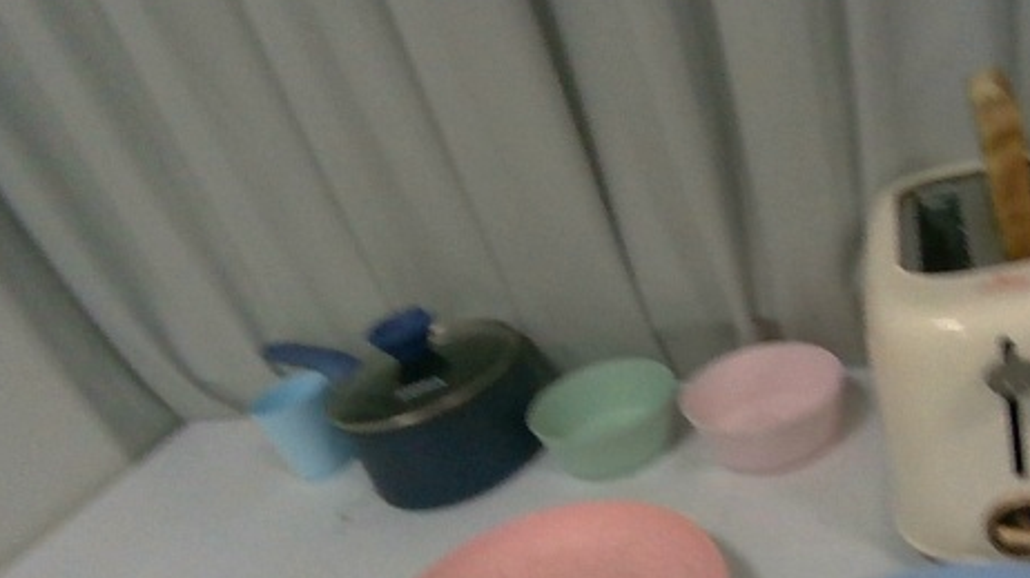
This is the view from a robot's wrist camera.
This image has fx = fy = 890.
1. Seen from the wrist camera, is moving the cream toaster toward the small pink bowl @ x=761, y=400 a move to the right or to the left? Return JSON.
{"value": "left"}
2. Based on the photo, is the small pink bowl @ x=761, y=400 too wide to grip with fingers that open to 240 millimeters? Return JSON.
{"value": false}
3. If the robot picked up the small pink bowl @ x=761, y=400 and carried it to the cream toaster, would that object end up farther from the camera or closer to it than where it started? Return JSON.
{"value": "closer"}
